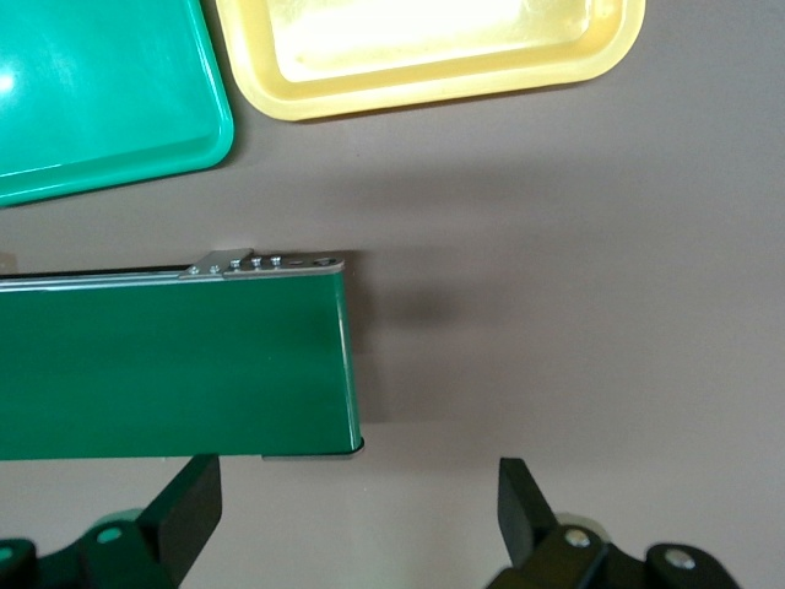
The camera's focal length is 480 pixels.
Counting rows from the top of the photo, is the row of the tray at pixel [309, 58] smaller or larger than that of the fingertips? Smaller.
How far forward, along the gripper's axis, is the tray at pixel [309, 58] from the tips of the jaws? 19.5 centimeters.
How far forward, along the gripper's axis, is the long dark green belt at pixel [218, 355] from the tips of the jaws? 18.7 centimeters.
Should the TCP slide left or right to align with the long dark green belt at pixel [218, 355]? Left.
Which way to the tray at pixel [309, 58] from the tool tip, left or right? Left.
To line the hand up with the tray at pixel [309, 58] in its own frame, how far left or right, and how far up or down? Left 4.8 centimeters, up 20.7 centimeters.
